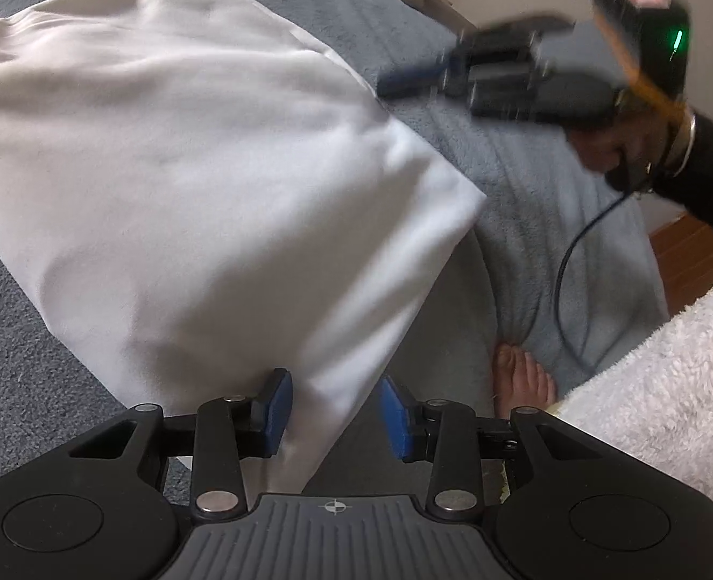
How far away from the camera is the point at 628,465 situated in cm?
6.3

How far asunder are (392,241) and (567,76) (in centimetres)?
13.3

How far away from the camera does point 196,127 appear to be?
0.532 ft

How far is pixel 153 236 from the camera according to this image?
127 millimetres

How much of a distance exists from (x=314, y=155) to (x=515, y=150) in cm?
28.7

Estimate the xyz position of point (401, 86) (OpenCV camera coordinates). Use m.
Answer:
(0.030, -0.128, 0.234)

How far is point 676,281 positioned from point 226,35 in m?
2.101

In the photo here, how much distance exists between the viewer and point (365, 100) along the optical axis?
0.218 metres

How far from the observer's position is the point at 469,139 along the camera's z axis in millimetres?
339

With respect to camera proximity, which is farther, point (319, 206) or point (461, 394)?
point (461, 394)

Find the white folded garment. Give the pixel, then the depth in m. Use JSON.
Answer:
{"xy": [185, 166], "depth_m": 0.148}

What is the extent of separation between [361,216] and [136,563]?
16.3 centimetres

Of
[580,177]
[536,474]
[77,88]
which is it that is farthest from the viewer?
[580,177]

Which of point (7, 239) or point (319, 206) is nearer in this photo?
point (7, 239)

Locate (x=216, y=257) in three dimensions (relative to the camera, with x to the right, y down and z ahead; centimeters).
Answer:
(-4.9, -1.2, 13.6)

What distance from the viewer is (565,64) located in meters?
0.180

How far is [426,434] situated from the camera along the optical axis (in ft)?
0.334

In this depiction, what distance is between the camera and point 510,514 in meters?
0.056
